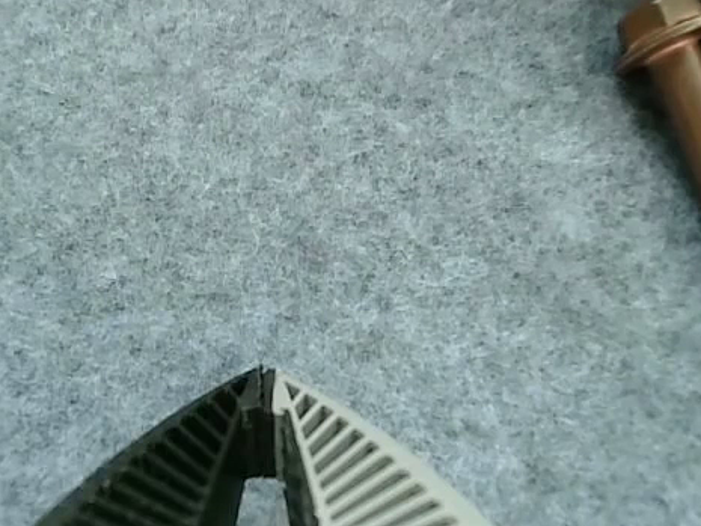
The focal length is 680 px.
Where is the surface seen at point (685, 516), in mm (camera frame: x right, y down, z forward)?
(62, 47, 131)

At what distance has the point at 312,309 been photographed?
13.8 cm

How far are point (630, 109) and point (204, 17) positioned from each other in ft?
0.297

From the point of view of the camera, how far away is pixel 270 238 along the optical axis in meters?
0.140

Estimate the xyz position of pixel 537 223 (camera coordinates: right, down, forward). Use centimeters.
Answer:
(3.7, -0.8, 14.0)

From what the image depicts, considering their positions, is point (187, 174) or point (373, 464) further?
point (187, 174)

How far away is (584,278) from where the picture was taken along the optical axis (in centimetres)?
13.8

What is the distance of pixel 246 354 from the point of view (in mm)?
137

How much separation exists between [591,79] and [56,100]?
0.369 ft

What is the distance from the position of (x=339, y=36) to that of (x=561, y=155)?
5.2 cm

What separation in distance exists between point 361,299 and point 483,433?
0.035m

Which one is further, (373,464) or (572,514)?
(572,514)

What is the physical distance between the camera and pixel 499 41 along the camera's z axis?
0.477 ft

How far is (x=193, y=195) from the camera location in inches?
5.58

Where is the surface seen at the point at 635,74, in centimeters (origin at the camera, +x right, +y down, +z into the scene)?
(5.7, -3.8, 14.4)

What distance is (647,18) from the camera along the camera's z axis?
134mm

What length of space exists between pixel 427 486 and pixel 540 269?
2.38 inches

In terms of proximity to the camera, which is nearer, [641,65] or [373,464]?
[373,464]

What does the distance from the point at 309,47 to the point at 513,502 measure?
10.1cm

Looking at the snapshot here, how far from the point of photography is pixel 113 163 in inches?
5.63

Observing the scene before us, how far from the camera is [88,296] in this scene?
0.139 m
